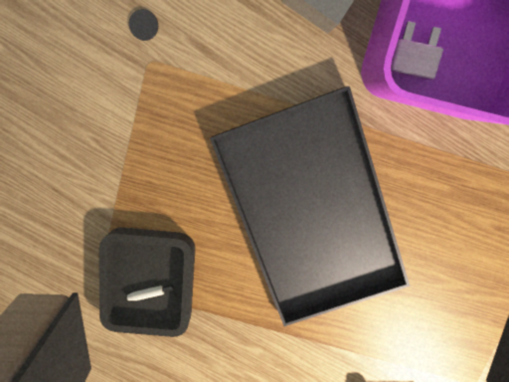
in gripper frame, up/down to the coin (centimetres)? 7cm up
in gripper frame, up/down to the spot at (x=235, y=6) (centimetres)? 8cm up
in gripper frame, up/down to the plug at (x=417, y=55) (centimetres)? 4cm up
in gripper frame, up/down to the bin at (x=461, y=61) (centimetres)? 4cm up
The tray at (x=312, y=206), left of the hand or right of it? Right
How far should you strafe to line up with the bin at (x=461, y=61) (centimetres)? 17cm to the right
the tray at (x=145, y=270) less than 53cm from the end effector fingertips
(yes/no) Yes
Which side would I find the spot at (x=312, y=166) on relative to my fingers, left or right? Right
